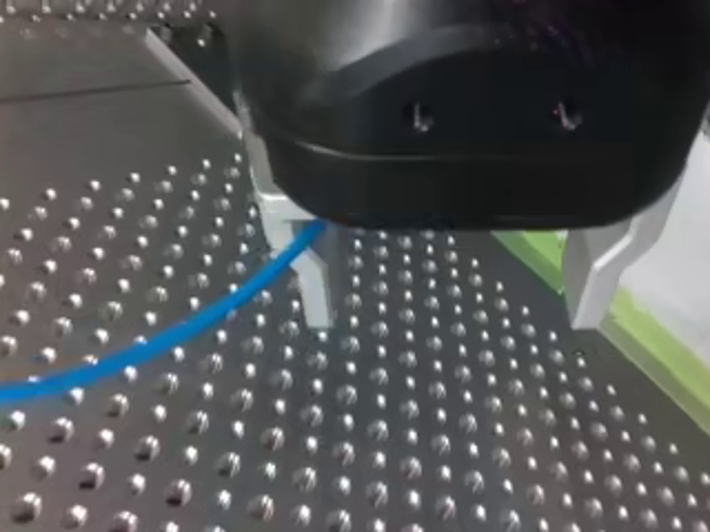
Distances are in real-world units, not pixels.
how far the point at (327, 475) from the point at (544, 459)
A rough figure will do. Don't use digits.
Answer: Four inches.
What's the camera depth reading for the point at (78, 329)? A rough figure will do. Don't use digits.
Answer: Ten inches.
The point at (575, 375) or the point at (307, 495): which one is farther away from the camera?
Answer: The point at (575, 375).
